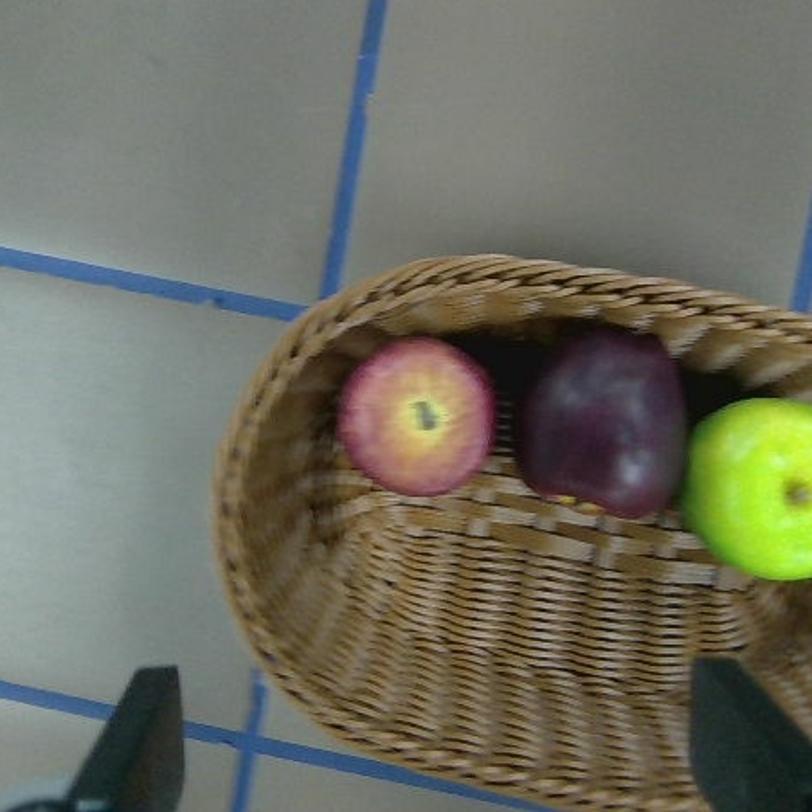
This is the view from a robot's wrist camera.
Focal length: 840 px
Q: From which side of the photo should a sideways-moving cover start so that the lime green apple near [780, 492] stays visible longer than the dark maroon apple near [604, 407], right or left?
A) right
B) left
A: B) left
Q: Suppose the dark maroon apple near [604, 407] is centered in the frame; which way should the camera turn to center the lime green apple near [780, 492] instead, right or left?
A) left
B) right
A: B) right
